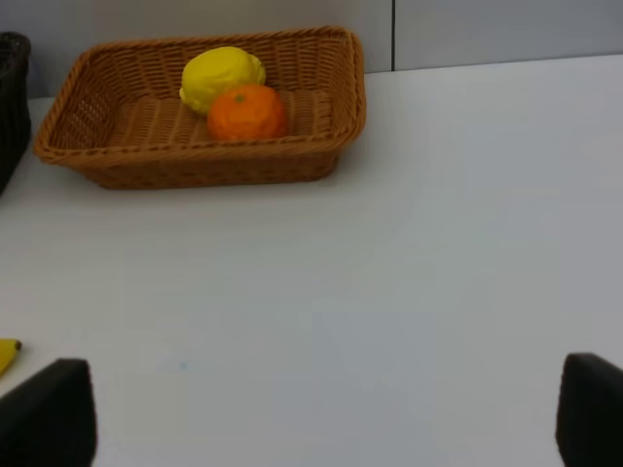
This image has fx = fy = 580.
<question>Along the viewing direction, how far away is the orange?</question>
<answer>0.530m</answer>
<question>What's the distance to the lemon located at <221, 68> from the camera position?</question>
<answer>0.568m</answer>
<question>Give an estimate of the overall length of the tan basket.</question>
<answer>0.297m</answer>
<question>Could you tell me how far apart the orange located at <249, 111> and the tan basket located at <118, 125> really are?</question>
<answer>0.184m</answer>
